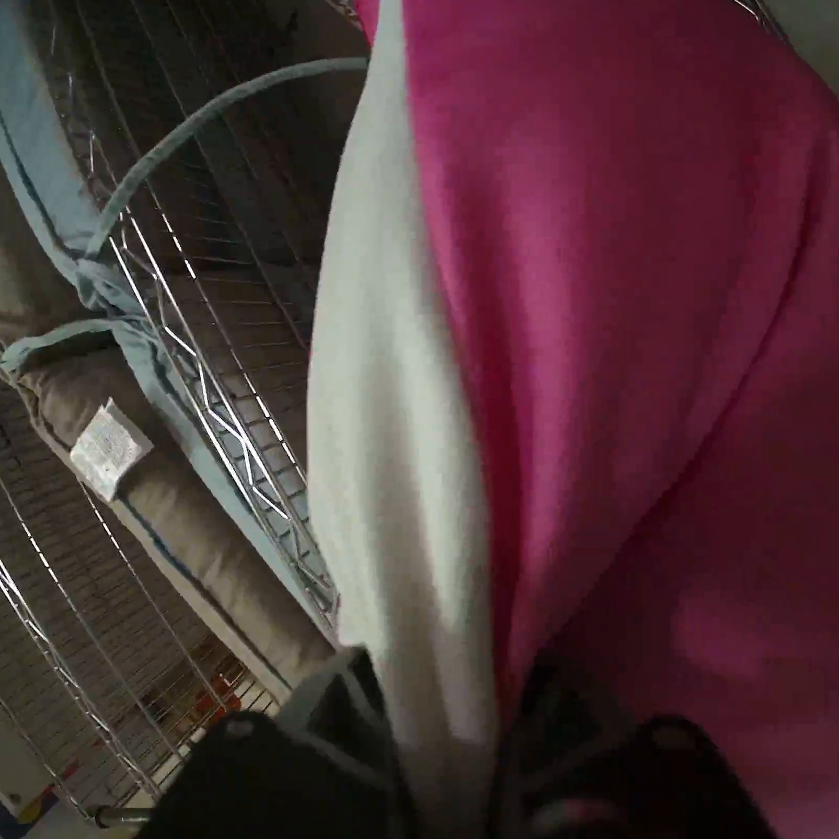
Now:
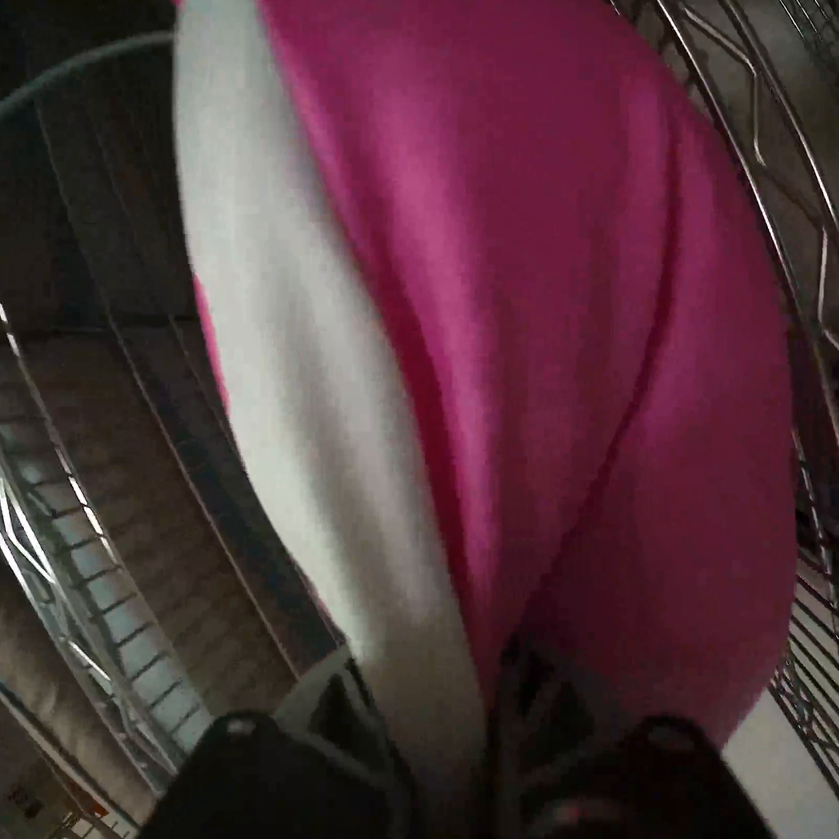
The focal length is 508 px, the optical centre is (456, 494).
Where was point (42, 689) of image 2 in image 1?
[210, 553]
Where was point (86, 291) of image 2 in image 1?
[234, 232]
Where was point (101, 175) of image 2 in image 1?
[229, 137]
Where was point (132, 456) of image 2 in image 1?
[284, 362]
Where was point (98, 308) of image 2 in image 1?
[244, 246]
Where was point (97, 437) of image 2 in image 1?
[258, 344]
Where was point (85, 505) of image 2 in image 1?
[260, 394]
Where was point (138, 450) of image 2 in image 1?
[287, 358]
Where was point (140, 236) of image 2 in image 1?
[266, 189]
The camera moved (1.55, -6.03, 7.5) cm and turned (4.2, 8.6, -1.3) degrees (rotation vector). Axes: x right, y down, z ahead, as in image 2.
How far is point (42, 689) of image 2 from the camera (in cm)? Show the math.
Same point in image 1: (210, 553)
Lens distortion: too large to triangulate
Depth by eye ~ 31.3 cm
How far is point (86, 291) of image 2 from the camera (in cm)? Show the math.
Same point in image 1: (234, 232)
Lens distortion: too large to triangulate
Depth by eye ~ 33.5 cm
